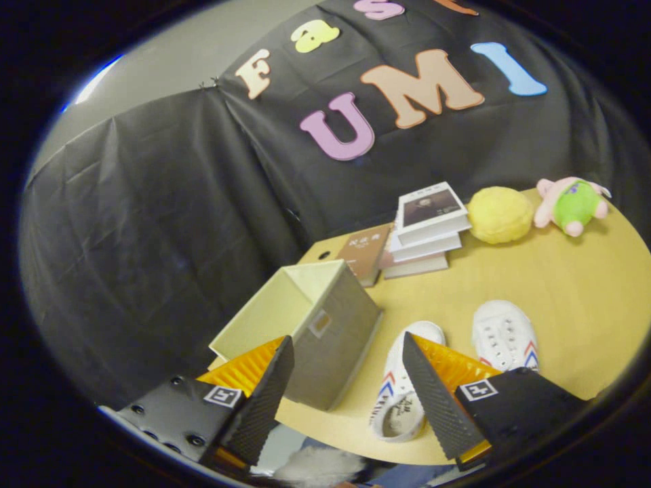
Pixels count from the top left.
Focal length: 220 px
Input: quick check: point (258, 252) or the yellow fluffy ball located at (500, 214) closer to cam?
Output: the yellow fluffy ball located at (500, 214)
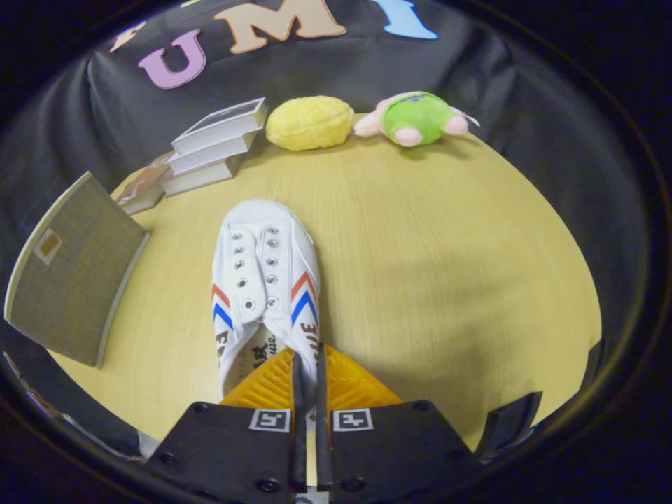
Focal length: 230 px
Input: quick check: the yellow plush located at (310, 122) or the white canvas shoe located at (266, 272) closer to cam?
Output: the white canvas shoe
